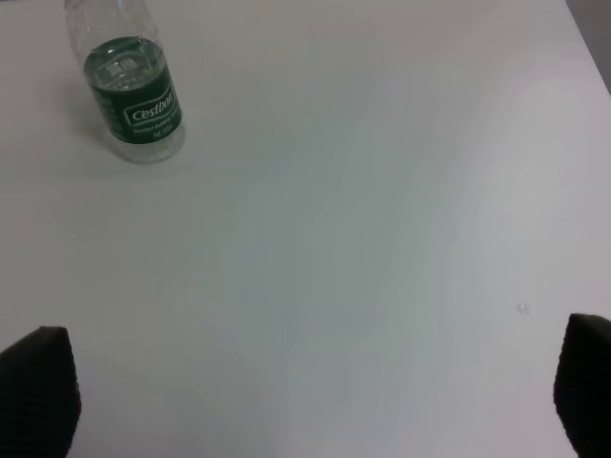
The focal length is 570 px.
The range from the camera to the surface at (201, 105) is 51.4 centimetres.
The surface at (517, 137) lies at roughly 48.7 centimetres from the camera.
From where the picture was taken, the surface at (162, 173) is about 46.6 centimetres away.
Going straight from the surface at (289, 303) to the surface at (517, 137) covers 24.7 centimetres.
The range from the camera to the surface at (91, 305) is 39.4 centimetres.
